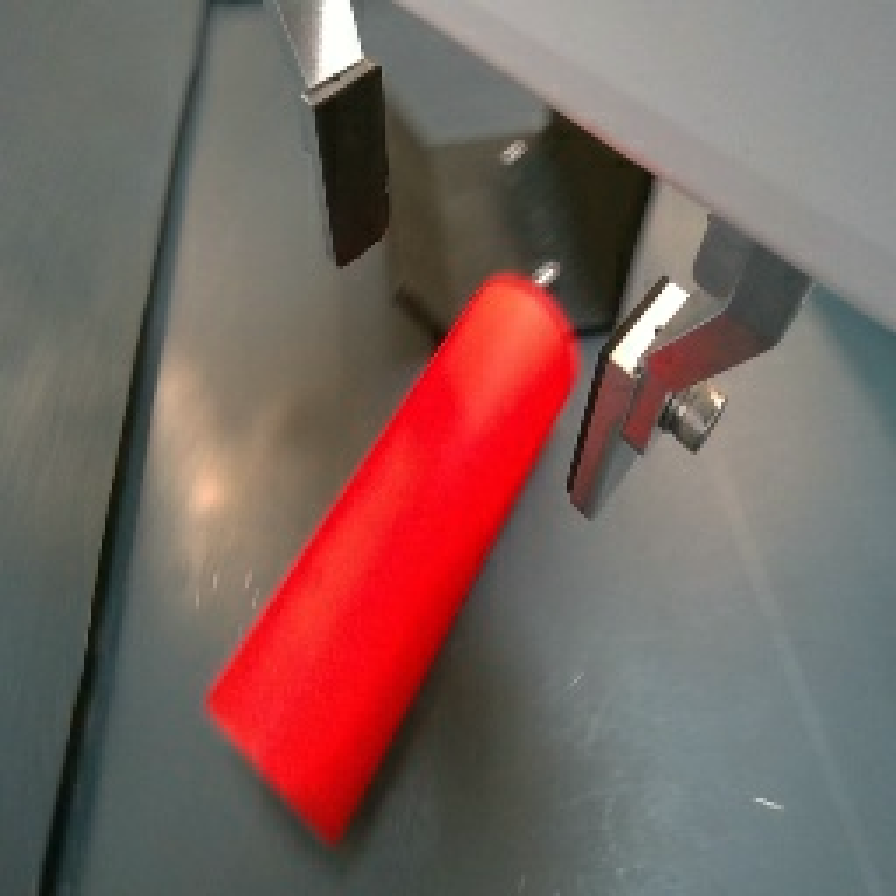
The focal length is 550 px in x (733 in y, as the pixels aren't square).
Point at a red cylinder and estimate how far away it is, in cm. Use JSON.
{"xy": [320, 687], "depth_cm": 14.8}
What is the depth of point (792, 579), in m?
0.21
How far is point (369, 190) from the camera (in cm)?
15.9
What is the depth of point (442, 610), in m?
0.17
